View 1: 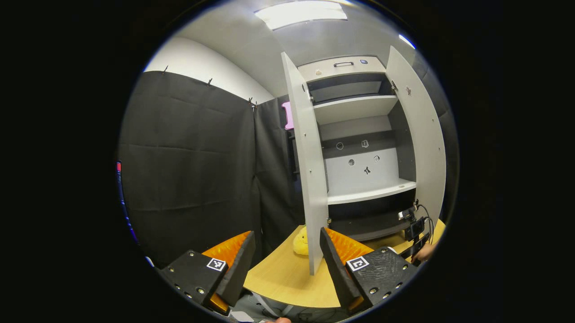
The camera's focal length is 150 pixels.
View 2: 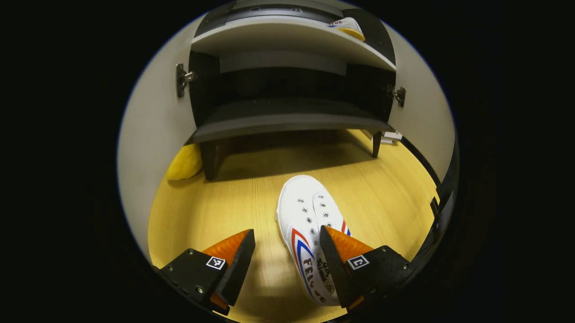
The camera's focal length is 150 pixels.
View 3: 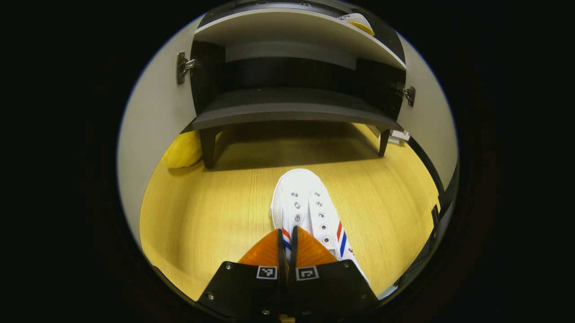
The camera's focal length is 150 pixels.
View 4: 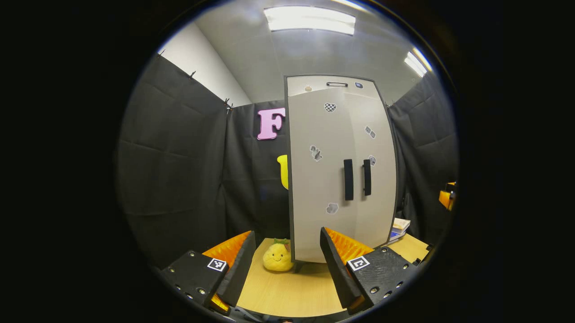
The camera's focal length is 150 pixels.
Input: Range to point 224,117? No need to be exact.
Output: approx. 1.31 meters
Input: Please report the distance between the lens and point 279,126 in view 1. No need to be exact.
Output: approx. 0.97 meters
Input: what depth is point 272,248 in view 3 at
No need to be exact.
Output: approx. 0.10 meters
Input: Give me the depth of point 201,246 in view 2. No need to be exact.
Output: approx. 0.15 meters
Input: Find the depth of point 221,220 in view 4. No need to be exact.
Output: approx. 1.09 meters
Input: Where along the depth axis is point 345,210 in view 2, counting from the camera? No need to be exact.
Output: approx. 0.22 meters
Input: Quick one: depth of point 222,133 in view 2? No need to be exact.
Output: approx. 0.19 meters
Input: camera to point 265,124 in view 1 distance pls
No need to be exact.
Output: approx. 1.02 meters
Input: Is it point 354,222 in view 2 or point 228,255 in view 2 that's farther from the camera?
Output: point 354,222 in view 2
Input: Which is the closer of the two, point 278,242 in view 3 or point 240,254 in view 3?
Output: point 278,242 in view 3
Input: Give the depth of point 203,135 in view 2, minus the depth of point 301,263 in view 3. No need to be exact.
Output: 0.11 meters
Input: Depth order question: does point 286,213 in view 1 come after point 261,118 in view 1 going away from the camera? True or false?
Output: false
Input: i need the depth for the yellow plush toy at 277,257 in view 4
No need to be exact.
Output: approx. 0.57 meters
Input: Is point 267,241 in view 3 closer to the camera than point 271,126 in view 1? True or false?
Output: true
